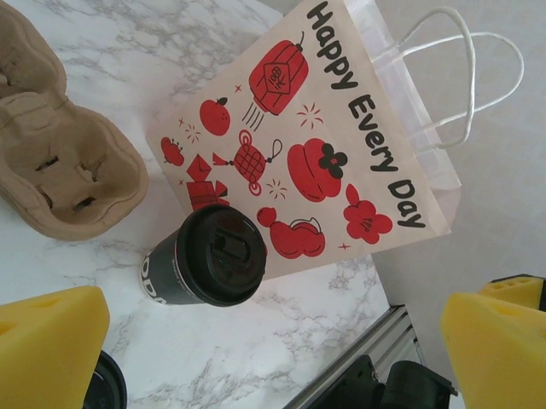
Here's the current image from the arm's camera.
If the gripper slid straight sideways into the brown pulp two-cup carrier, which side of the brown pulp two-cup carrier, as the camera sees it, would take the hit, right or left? right
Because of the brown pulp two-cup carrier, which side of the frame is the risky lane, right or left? left
